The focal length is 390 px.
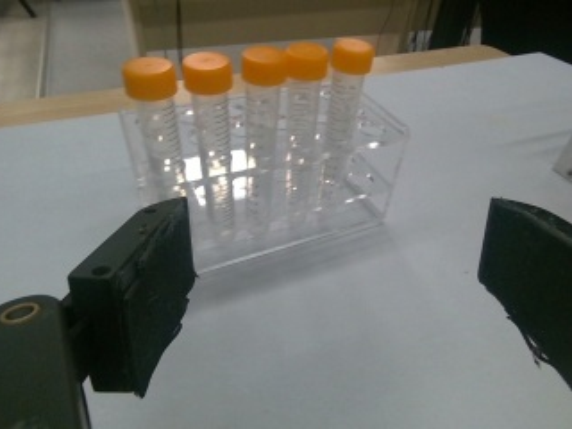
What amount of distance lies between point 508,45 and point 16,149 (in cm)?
147.8

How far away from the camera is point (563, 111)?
42.7 cm

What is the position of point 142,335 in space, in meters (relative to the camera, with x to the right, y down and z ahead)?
(-0.026, 0.022, 0.070)

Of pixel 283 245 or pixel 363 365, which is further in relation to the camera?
pixel 283 245

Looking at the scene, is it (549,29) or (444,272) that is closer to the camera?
(444,272)

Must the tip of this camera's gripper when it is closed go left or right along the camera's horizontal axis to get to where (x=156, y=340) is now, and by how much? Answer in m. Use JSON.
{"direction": "left", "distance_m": 0.038}

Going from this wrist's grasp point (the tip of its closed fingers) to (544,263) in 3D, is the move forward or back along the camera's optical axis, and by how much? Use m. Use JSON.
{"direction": "back", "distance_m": 0.036}

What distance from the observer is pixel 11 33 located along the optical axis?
2.445m

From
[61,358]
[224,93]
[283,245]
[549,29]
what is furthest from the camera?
[549,29]

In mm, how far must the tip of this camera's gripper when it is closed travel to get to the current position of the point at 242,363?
113

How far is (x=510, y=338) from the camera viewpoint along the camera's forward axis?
0.208 m

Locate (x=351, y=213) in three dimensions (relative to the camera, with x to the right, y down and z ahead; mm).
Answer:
(46, -1, 273)

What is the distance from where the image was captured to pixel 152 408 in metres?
0.174

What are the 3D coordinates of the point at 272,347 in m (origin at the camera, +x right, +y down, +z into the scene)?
(-0.007, 0.068, 0.199)

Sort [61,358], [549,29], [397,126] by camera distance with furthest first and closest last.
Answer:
[549,29], [397,126], [61,358]

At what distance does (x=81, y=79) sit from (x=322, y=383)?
2.240 m

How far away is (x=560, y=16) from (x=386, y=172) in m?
1.174

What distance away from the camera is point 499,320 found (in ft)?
0.711

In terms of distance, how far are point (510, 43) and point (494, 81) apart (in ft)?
3.396

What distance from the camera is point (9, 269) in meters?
0.229

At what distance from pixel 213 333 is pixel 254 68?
0.435ft

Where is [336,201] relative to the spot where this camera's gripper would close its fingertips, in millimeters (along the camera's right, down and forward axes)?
(20, -11, 139)

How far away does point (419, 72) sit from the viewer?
1.600 feet

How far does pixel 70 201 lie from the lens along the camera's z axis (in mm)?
277

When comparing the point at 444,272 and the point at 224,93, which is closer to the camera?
the point at 224,93

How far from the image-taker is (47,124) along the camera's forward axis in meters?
0.352

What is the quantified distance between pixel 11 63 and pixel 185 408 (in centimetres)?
256.0
